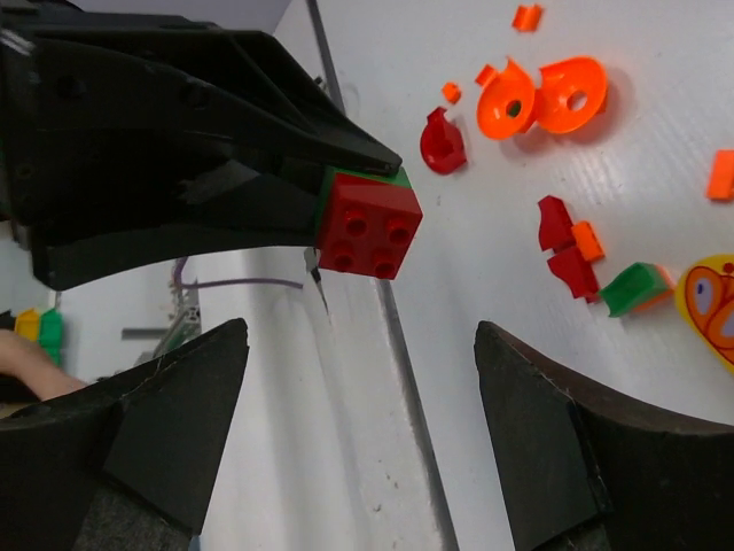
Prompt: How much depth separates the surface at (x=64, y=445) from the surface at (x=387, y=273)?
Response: 0.110 meters

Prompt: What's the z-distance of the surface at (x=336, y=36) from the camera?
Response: 0.551 meters

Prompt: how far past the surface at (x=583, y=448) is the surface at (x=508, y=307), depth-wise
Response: 0.252 meters

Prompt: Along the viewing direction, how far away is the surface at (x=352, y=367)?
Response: 0.454 meters

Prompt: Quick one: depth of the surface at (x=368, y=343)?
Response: 0.437 meters

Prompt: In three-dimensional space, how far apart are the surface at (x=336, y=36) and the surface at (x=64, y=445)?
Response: 0.582 meters

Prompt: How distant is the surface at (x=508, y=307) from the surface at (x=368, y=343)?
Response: 0.160 meters

